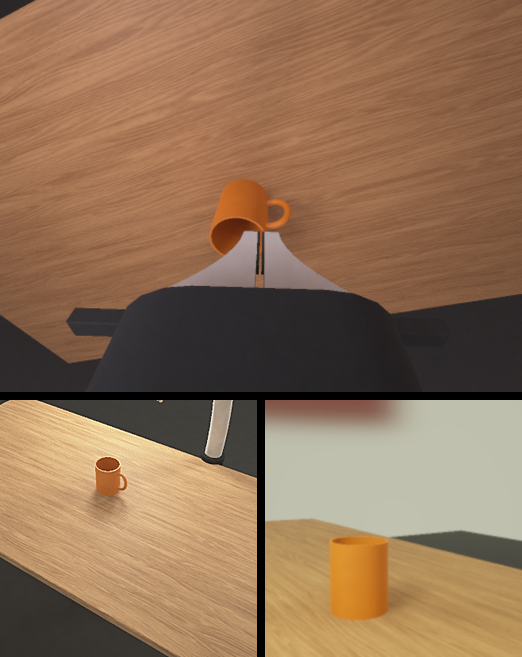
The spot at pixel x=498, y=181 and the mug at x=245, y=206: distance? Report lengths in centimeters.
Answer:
39.7 cm
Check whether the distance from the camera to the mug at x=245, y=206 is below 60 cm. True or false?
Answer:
true
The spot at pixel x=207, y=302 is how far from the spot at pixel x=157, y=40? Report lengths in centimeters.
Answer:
35.9 cm
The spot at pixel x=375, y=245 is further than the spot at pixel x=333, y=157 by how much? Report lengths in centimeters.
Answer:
9.2 cm
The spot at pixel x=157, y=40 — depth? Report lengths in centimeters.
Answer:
33.2 cm
